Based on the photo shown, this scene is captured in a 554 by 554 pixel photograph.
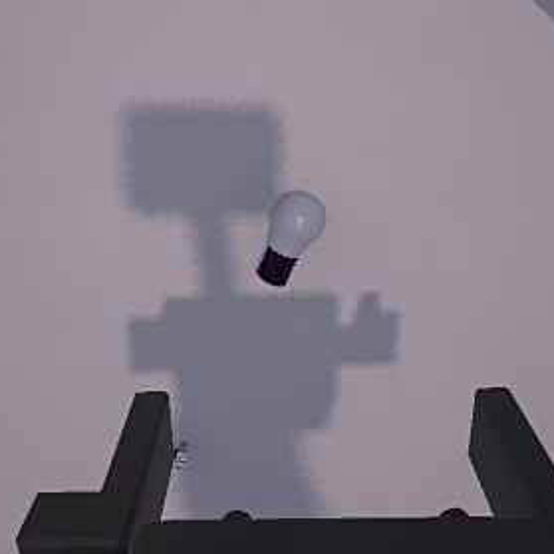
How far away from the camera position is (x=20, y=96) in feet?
0.749

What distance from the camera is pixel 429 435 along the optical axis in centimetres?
31.0

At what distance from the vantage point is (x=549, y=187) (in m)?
0.261

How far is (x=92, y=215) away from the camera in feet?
0.820

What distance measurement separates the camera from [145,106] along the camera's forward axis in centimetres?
23.3

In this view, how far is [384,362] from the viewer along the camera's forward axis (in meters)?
0.290

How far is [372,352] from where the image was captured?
0.287 meters

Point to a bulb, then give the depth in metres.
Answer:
(290, 235), 0.238 metres
